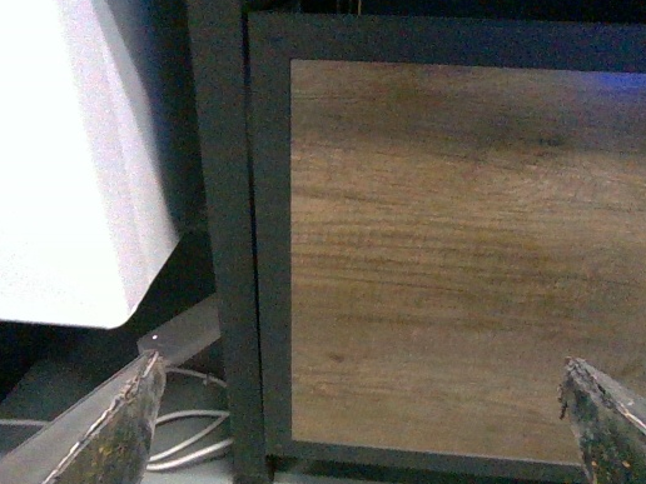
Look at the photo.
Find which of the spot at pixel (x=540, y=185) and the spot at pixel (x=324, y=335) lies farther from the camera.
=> the spot at pixel (x=324, y=335)
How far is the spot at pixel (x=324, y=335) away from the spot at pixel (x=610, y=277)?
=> approx. 23.7 cm
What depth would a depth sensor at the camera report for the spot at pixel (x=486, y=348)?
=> approx. 43.6 cm
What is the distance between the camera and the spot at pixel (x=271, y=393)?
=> approx. 49.9 cm
